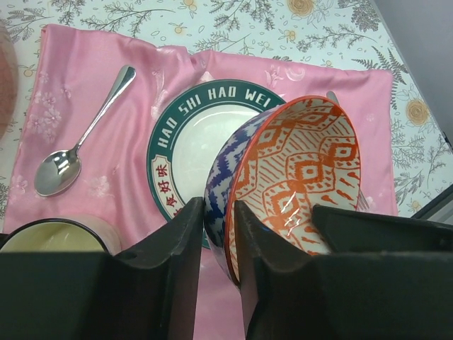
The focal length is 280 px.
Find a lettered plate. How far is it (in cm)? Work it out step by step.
Pixel: (195, 125)
Opposite edges: (150, 190), (246, 81)
Apparent size = sqrt((246 - 150)^2 + (190 - 81)^2) = 145 px
Actual size: about 16.7 cm
Distance = focal length * actual size / apparent size = 280 * 16.7 / 145 = 32.2 cm
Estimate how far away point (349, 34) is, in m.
0.40
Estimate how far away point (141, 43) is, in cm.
30.6
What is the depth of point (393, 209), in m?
0.38
